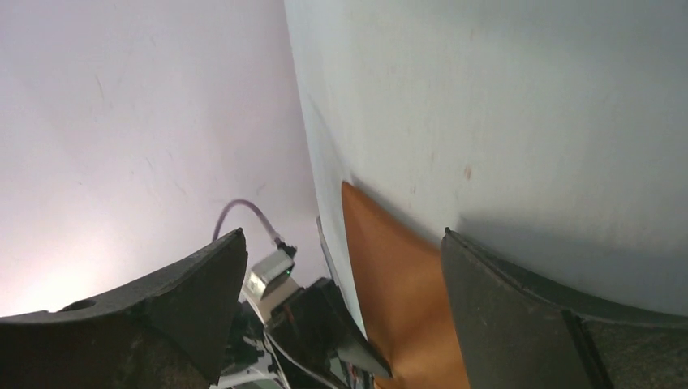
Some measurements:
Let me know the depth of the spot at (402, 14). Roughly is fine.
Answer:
15 cm
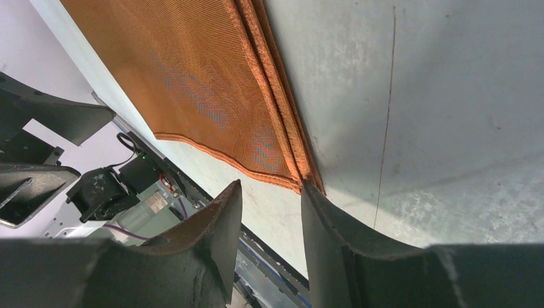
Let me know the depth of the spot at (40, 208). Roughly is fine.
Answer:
25 cm
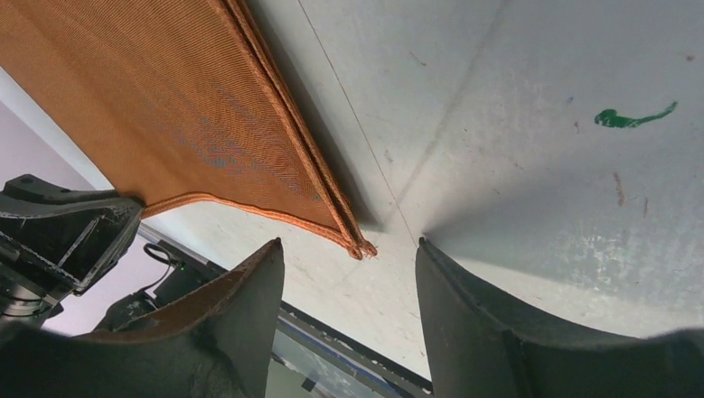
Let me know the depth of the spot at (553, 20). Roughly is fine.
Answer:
7 cm
